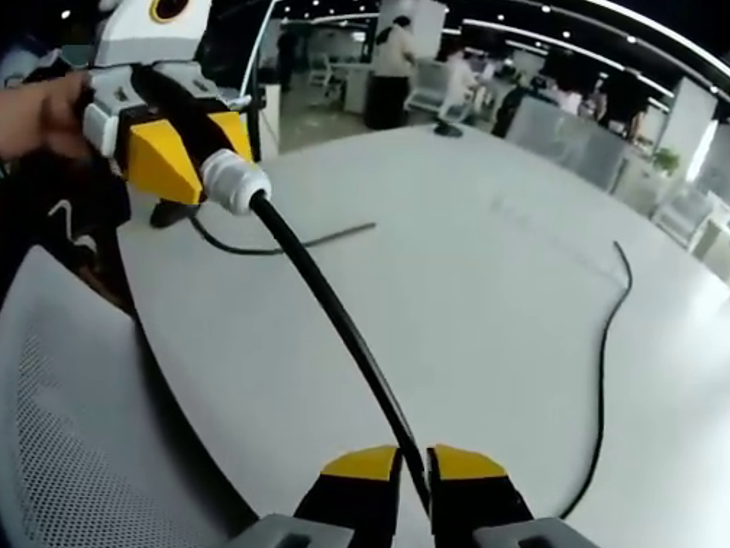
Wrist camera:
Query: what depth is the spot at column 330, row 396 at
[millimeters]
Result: roughly 250 millimeters
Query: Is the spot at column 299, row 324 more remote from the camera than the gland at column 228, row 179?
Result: yes
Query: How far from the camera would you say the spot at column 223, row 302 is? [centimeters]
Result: roughly 32.2 centimeters
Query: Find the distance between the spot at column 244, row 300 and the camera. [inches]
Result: roughly 12.8 inches
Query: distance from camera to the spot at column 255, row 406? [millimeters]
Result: roughly 236 millimeters
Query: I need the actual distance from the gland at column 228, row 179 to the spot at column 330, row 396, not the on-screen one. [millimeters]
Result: roughly 202 millimeters
